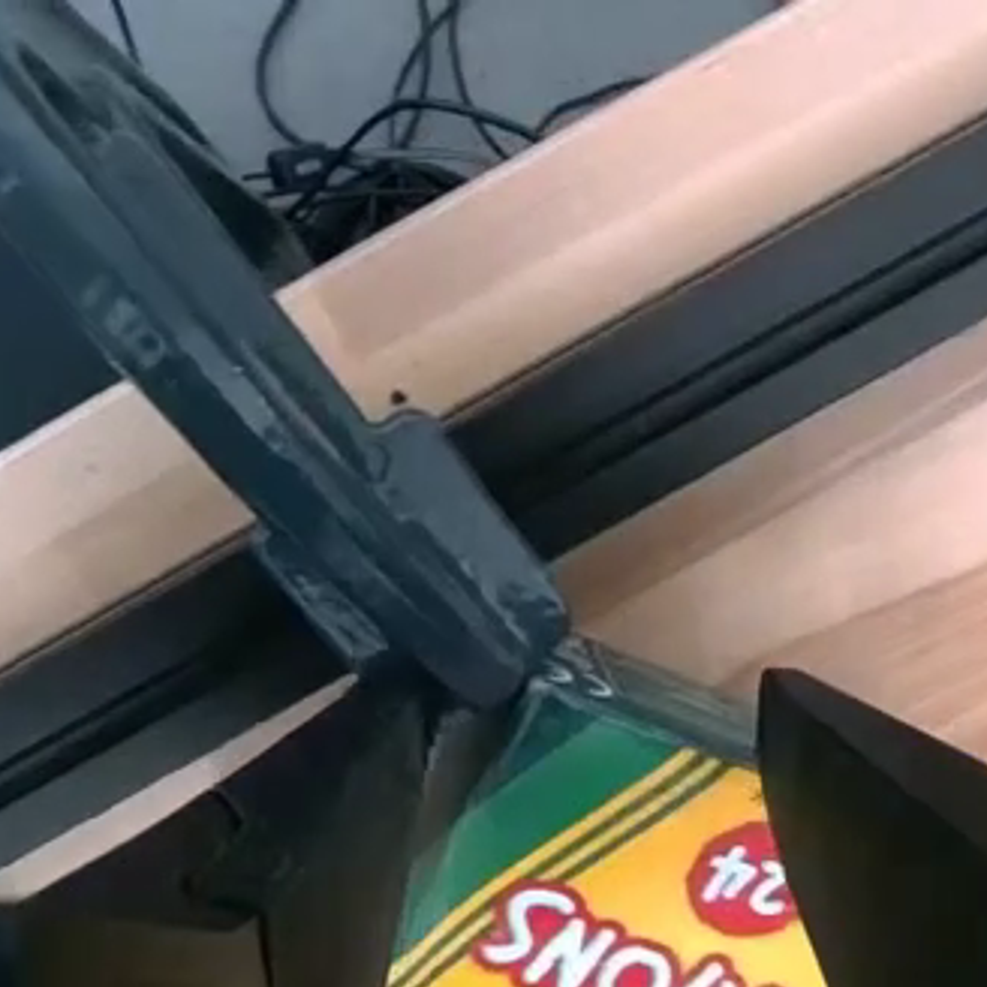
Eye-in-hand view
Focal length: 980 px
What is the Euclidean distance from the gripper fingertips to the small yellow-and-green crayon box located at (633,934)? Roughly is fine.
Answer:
4 cm.
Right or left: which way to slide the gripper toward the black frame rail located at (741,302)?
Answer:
Right.
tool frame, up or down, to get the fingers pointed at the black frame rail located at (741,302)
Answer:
Up.
